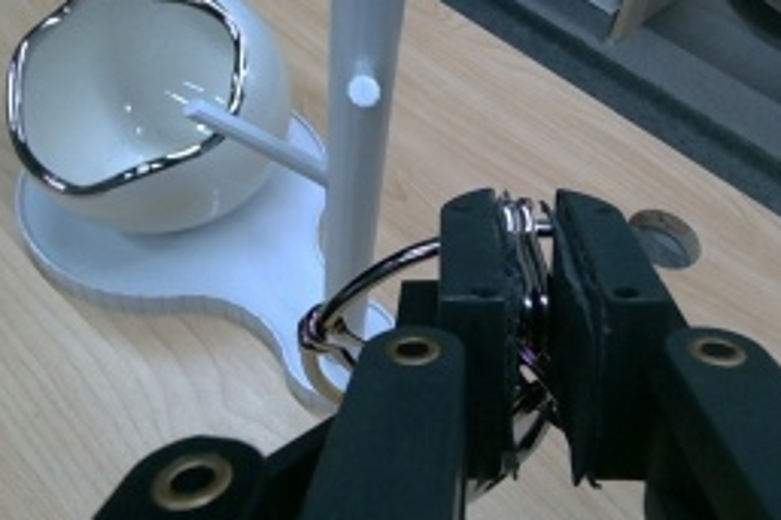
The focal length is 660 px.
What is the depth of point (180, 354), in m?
0.324
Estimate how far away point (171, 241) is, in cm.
35.0
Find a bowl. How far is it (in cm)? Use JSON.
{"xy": [153, 44], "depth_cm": 36.1}
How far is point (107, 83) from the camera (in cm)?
36.2
